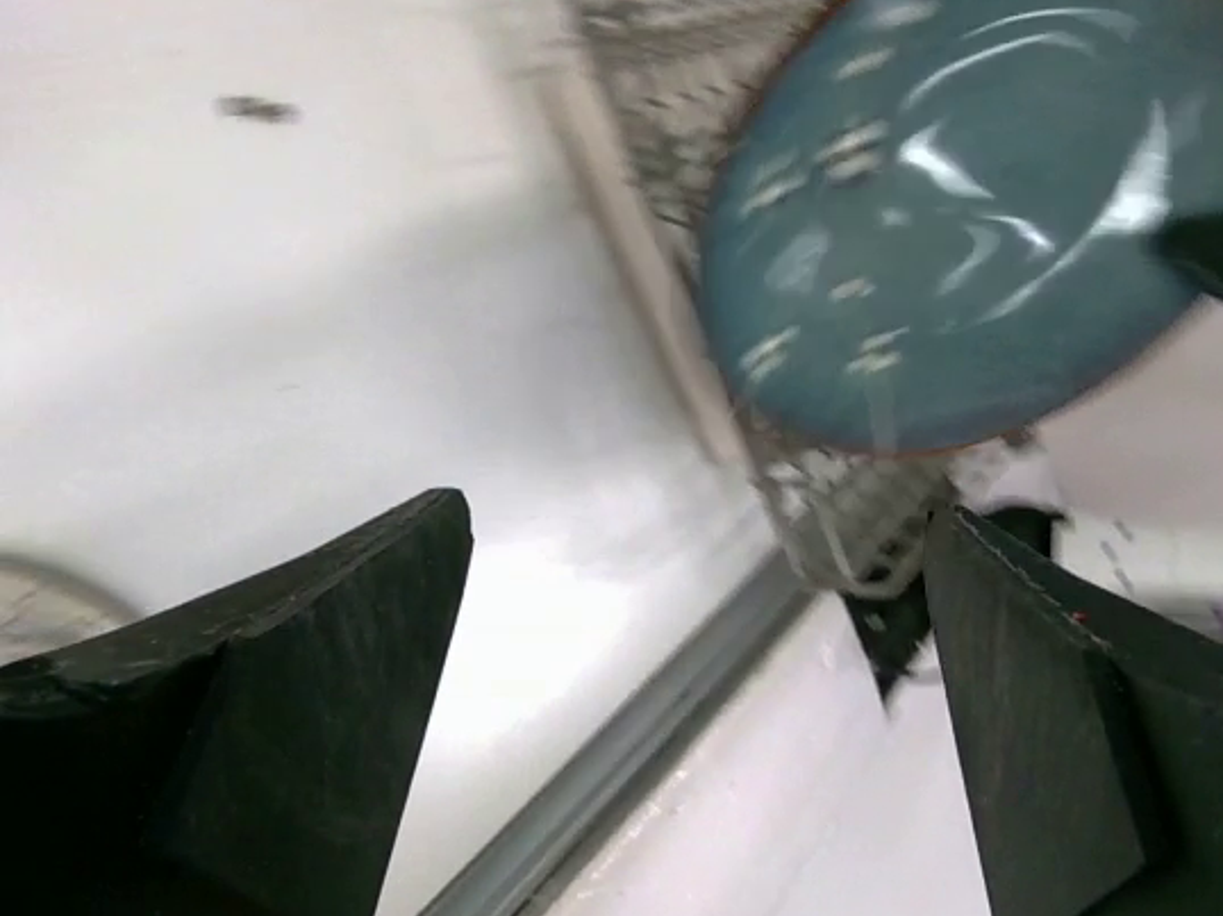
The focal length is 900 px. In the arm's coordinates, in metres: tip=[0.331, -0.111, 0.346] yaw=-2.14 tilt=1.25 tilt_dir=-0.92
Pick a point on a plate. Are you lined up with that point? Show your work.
Plate: at (1074, 67)
Spot straight below the gripper: (157, 572)
Error right in the image ≈ 0.141 m
Error up in the image ≈ 0.146 m
Image right, in the arm's axes = (cos(yaw), sin(yaw)) = (cos(-2.14), sin(-2.14)) = (-0.539, -0.842)
Image up, in the arm's axes = (-sin(yaw), cos(yaw)) = (0.842, -0.539)
Move = error right · image right + error up · image up = 0.141 · (-0.539, -0.842) + 0.146 · (0.842, -0.539) = (0.047, -0.197) m
Target = tip + move = (0.331, -0.111) + (0.047, -0.197) = (0.378, -0.308) m
Distance to move = √(0.047² + (-0.197)²) = 0.203 m
Lined up (within 0.02 m)? 0.203 ≥ 0.02, so no
